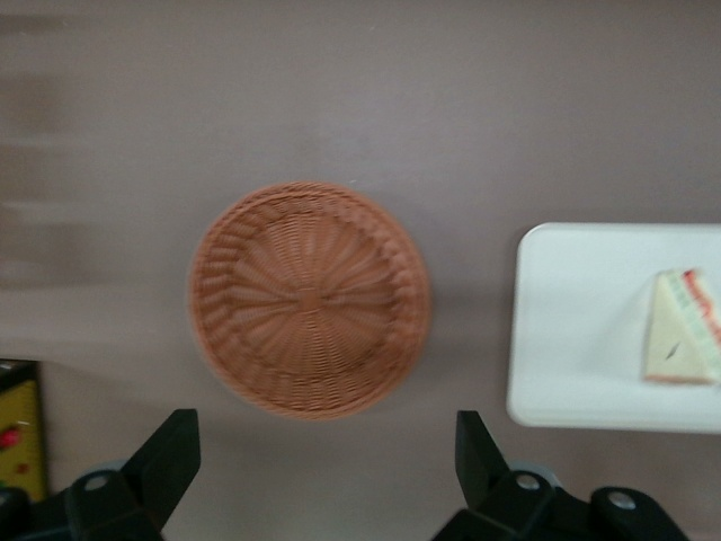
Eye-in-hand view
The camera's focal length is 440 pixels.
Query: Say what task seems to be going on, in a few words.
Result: Perhaps moving food between tray and basket.
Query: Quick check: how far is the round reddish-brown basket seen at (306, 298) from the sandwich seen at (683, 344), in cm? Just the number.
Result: 48.2
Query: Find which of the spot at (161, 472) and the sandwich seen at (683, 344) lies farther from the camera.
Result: sandwich seen at (683, 344)
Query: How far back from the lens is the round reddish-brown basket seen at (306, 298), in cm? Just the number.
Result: 56.4
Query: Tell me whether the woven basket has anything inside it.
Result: No, the woven basket is empty.
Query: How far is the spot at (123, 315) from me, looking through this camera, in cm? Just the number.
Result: 59.8
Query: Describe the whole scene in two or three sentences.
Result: A round, reddish-brown woven basket sits on a plain greyish surface, with a white tray holding a wedge-shaped sandwich-like item to its right. Two black gripper fingers reach in from the bottom of the view. Part of a yellow and black object with a red spot shows at the left edge.
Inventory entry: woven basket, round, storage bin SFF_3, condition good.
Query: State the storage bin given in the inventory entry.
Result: SFF_3
